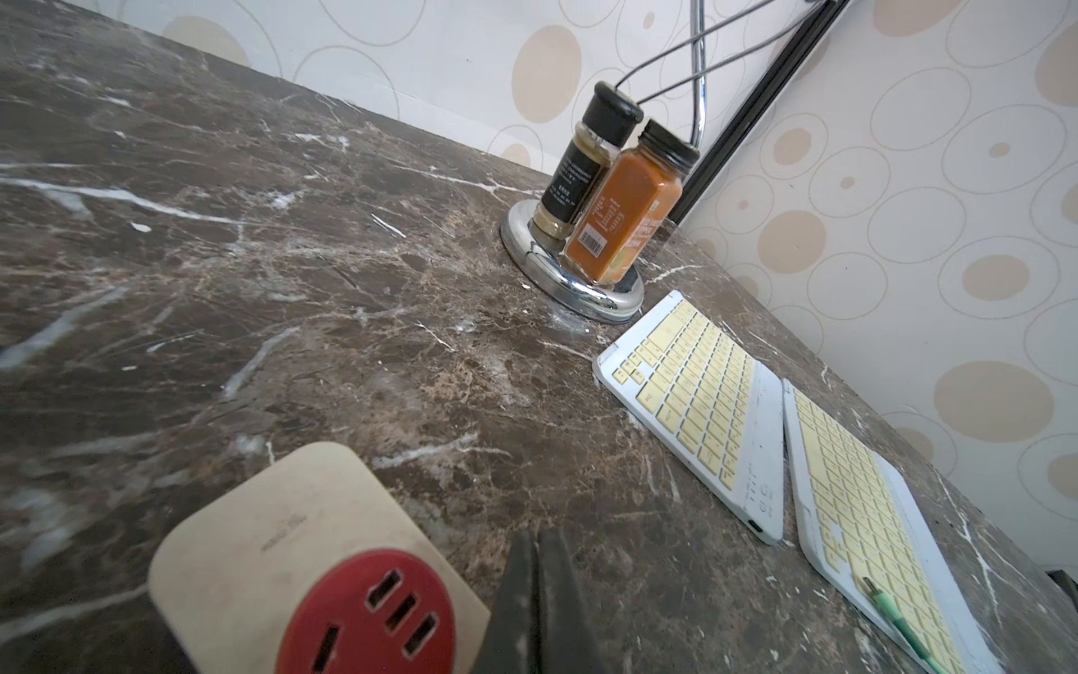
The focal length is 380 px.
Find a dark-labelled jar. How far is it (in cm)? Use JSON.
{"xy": [574, 175], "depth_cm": 29.1}
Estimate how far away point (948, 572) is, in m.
0.303
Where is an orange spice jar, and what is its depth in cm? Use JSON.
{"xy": [623, 215], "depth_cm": 26.6}
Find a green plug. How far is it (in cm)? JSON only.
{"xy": [876, 590], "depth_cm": 23.3}
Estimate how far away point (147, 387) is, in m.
0.123
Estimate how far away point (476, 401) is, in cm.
18.9
